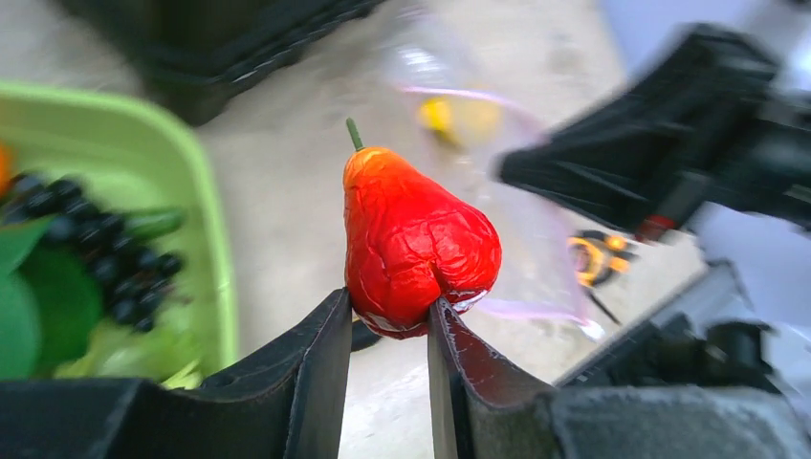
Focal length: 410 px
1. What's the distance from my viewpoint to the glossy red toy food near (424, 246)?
0.128 m.
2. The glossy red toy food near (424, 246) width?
0.054 m.
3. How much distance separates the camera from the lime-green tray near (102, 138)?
0.299 m.
